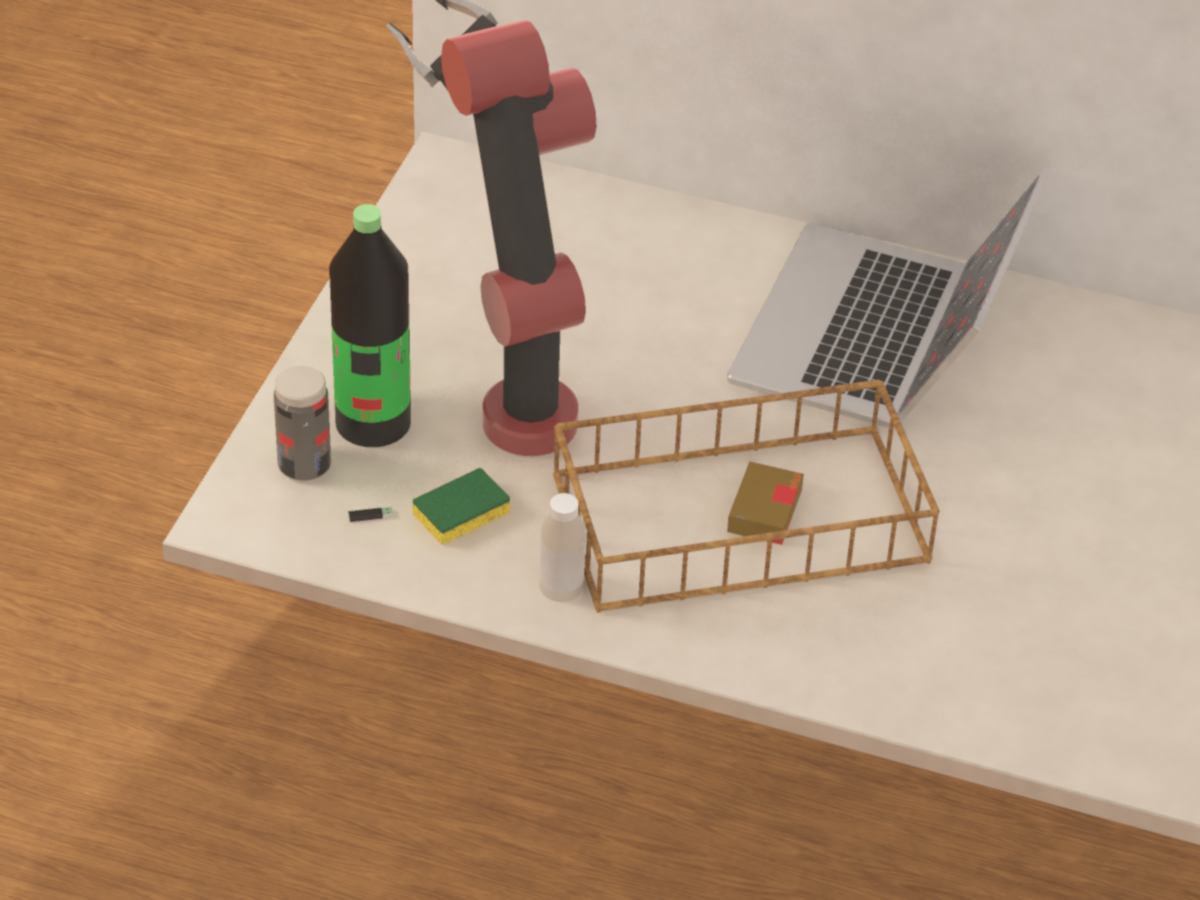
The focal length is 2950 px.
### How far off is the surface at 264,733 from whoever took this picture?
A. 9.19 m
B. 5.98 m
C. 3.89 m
C

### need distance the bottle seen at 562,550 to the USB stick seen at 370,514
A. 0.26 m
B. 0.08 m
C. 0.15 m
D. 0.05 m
A

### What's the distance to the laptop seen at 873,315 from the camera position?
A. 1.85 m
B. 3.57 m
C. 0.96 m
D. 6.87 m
B

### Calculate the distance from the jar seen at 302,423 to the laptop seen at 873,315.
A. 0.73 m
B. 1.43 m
A

